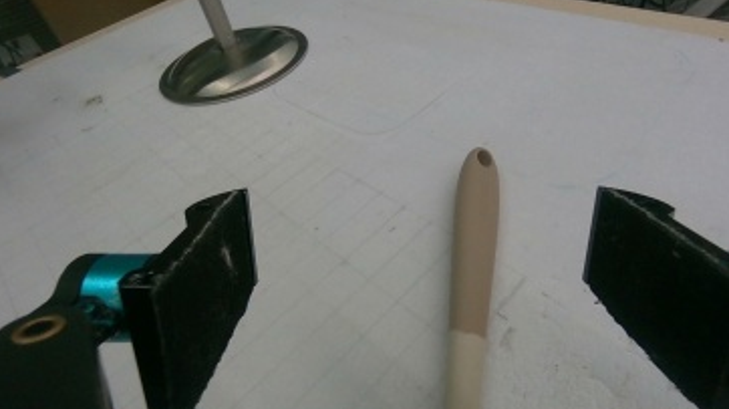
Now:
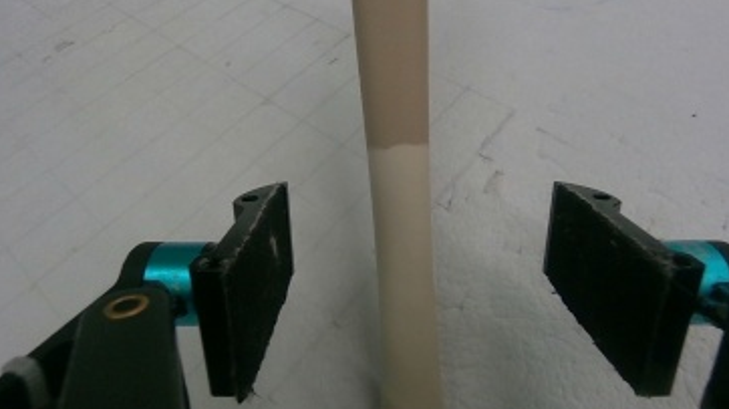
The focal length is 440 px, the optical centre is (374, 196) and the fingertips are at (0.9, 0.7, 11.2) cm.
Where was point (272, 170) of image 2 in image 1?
[347, 319]
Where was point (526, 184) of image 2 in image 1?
[531, 341]
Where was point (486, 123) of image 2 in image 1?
[503, 288]
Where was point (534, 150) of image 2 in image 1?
[539, 311]
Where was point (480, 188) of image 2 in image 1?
[497, 342]
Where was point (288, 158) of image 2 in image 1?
[360, 310]
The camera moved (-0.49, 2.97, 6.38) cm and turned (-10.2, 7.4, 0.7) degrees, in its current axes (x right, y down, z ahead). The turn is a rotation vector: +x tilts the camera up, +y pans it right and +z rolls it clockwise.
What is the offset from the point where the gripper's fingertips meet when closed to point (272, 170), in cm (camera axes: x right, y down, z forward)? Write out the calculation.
Same point in image 1: (347, 319)
Lens distortion: small
Without the rotation = (347, 319) rotated by (10.2, -7.4, -0.7) degrees = (292, 240)
Shift in y = 240 - 170 = 70 px
Pixels from centre = 240 - 196 = 44 px
Depth = (focal length · move down - pixels from centre · move ahead) / shift = (440 · 2.97 - 44 · 6.38) / 70 = (1306.8 - 280.72) / 70 = 1026.08 / 70 = 14.7 cm
Right of the camera = (x - centre x) · depth / focal length = (272 - 374) · 14.7 / 440 = -3.4 cm
Down from the camera = (y - centre y) · depth / focal length = (170 - 196) · 14.7 / 440 = -0.9 cm
From the fingertips = (right, down, depth) - fingertips = (-3.4, -0.9, 14.7) - (0.9, 0.7, 11.2) = (-4.3, -1.6, 3.5) cm
Would the fingertips close on that exact spot? no
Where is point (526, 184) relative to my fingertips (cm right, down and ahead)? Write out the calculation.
Same point in image 1: (531, 341)
Lens distortion: small
Without the rotation = (531, 341) rotated by (10.2, -7.4, -0.7) degrees = (466, 253)
Shift in y = 253 - 184 = 69 px
Pixels from centre = 253 - 196 = 57 px
Depth = (focal length · move down - pixels from centre · move ahead) / shift = (440 · 2.97 - 57 · 6.38) / 69 = (1306.8 - 363.66) / 69 = 943.14 / 69 = 13.7 cm
Right of the camera = (x - centre x) · depth / focal length = (526 - 374) · 13.7 / 440 = 4.7 cm
Down from the camera = (y - centre y) · depth / focal length = (184 - 196) · 13.7 / 440 = -0.4 cm
From the fingertips = (right, down, depth) - fingertips = (4.7, -0.4, 13.7) - (0.9, 0.7, 11.2) = (3.8, -1.1, 2.5) cm
Would the fingertips close on that exact spot? no
